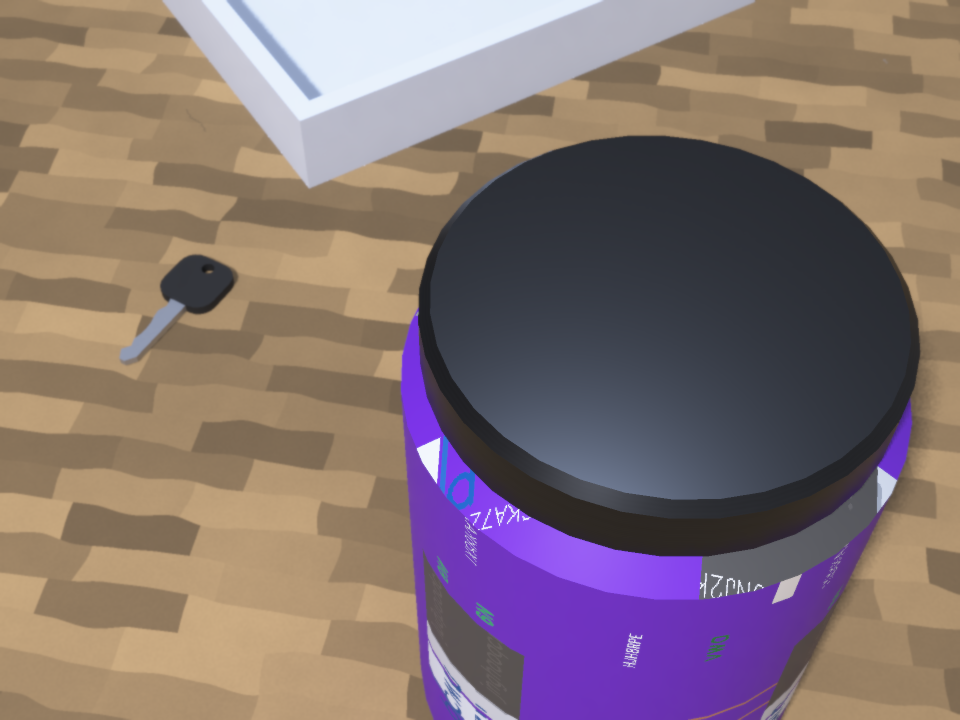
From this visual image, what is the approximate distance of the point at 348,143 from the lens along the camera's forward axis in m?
0.413

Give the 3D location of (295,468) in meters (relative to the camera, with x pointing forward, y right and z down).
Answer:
(0.349, -0.051, 0.030)

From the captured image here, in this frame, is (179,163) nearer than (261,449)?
No

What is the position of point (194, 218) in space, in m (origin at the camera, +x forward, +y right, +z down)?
(0.408, -0.092, -0.046)

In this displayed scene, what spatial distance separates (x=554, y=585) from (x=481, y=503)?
1.7cm

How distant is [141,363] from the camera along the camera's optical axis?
1.219 feet

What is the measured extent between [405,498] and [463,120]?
0.153 meters

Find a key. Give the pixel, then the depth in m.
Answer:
(182, 298), 0.383 m

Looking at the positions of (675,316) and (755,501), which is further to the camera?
(675,316)

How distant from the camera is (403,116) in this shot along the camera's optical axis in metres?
0.418

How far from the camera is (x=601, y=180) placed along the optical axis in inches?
8.71

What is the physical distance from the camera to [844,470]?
186 millimetres

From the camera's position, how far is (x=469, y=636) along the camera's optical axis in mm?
234

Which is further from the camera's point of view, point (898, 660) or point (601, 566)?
point (898, 660)

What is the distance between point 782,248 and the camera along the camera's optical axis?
0.211 meters

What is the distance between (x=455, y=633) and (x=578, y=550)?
0.180 ft

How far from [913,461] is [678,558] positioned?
0.183 meters

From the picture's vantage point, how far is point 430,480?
209 millimetres
